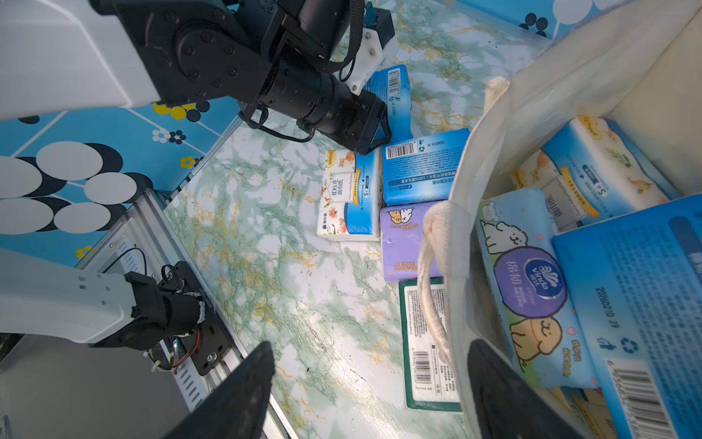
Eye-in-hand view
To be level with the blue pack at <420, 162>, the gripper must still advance 280 millimeters.
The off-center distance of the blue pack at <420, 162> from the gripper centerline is 76 millimeters to the right.
